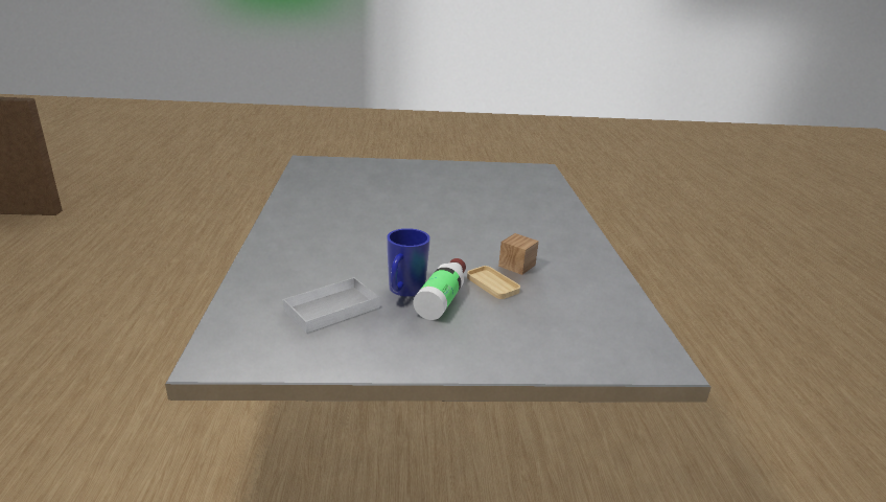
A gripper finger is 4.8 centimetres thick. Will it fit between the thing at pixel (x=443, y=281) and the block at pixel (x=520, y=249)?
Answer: Yes
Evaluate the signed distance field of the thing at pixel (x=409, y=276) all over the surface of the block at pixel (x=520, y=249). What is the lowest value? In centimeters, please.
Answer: 15.3 centimetres
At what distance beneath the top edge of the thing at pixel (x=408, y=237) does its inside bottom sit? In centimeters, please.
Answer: 8.7 centimetres
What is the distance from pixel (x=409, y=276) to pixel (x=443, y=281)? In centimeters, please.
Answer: 6.3 centimetres
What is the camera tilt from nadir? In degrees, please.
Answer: 64 degrees
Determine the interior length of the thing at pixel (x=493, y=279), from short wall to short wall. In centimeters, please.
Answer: 8.9 centimetres
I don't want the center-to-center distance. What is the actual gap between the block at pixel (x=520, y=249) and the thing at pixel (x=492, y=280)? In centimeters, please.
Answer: 2.9 centimetres
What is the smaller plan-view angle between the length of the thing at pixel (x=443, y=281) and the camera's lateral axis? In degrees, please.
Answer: 70 degrees
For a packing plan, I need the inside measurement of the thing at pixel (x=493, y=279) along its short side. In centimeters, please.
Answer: 4.6 centimetres
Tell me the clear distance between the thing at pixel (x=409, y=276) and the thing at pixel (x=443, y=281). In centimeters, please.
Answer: 1.0 centimetres
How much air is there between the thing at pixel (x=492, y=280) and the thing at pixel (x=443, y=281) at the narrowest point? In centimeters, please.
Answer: 1.1 centimetres
